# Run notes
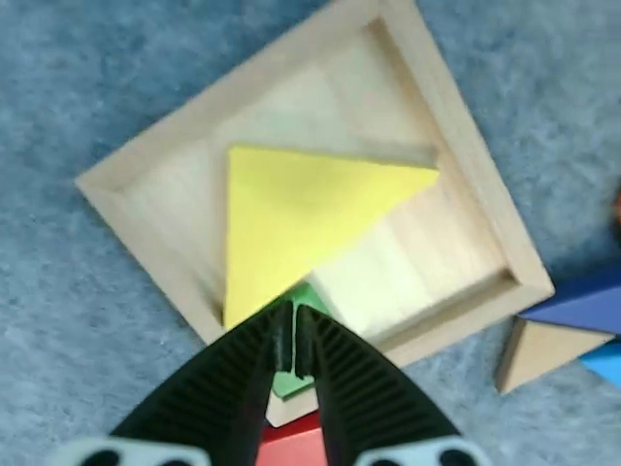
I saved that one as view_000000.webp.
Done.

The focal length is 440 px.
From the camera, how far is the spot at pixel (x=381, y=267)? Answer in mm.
160 millimetres
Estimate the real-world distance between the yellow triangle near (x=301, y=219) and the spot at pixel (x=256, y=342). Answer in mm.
53 millimetres
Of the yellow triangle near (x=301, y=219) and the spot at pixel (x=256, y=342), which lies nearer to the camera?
The spot at pixel (x=256, y=342)
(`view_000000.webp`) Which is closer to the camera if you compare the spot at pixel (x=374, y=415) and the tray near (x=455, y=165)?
The spot at pixel (x=374, y=415)
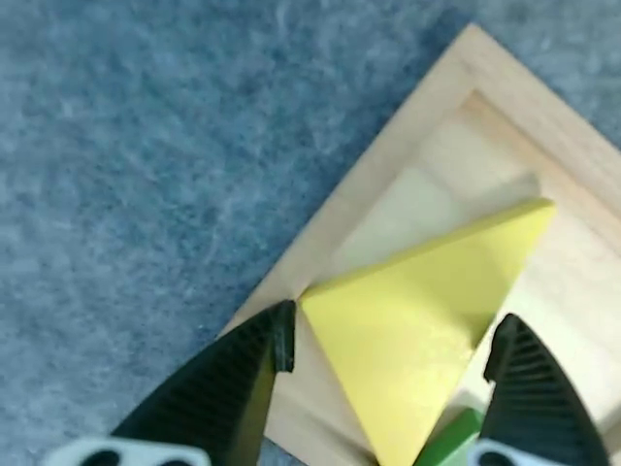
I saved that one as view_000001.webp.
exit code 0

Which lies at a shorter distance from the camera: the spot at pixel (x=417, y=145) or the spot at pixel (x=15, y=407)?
The spot at pixel (x=417, y=145)
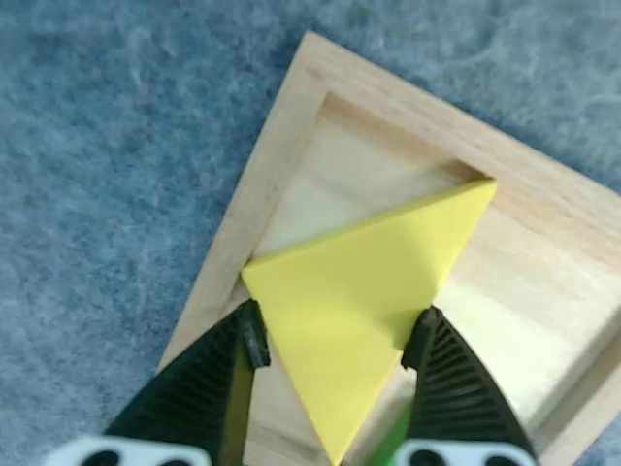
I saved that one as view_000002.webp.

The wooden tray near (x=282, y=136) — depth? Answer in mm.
103 millimetres
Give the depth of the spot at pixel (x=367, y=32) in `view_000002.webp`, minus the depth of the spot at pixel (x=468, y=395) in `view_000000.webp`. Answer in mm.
-81 millimetres
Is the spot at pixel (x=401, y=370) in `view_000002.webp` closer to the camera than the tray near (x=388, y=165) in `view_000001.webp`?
Nope
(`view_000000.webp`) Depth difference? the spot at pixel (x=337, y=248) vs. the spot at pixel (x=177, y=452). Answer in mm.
81 millimetres
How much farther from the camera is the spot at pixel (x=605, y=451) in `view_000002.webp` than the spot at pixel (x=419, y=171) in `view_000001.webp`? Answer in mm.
29 millimetres
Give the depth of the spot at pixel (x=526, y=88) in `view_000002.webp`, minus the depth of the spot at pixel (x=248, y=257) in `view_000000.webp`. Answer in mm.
-50 millimetres
